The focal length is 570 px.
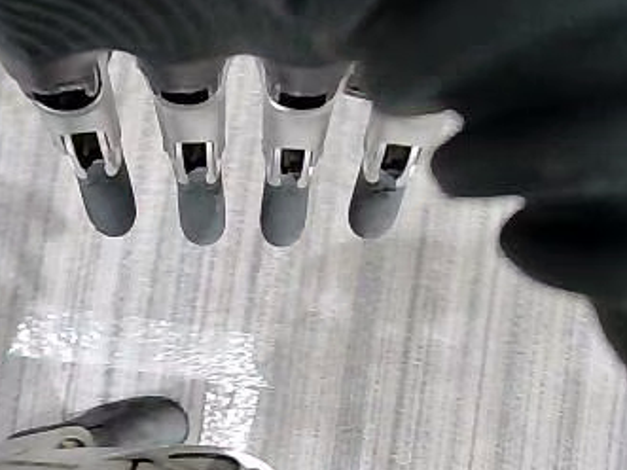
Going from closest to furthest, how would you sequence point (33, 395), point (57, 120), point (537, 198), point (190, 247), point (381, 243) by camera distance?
point (537, 198) < point (57, 120) < point (33, 395) < point (190, 247) < point (381, 243)

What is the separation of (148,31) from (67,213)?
52.2 cm

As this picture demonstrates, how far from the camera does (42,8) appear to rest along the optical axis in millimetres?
80

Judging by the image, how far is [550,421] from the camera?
69.4 centimetres

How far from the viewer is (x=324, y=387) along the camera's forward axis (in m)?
0.608

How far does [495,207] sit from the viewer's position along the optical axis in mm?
715

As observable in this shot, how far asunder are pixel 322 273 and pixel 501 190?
1.824ft

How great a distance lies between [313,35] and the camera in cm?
7.5

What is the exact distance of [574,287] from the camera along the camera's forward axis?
7.8 cm

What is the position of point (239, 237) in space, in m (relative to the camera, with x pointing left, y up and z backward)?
(0.077, -0.004, -0.609)

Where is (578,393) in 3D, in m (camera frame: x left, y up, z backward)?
(-0.313, -0.191, -0.713)

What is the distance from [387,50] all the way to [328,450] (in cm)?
58.6

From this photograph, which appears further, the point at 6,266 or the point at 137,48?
the point at 6,266

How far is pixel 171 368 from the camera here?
560 millimetres

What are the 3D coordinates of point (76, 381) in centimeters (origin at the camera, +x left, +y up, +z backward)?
(23.2, -14.3, -52.9)

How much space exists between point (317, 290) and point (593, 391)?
0.366m

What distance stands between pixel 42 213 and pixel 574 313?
613 millimetres

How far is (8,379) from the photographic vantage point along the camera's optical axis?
1.675ft

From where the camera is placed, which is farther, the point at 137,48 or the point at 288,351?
the point at 288,351

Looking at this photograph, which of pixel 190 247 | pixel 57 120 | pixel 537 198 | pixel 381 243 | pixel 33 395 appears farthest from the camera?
pixel 381 243

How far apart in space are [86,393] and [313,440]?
243mm

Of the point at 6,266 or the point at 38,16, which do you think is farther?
the point at 6,266

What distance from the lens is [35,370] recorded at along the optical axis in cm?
51.9
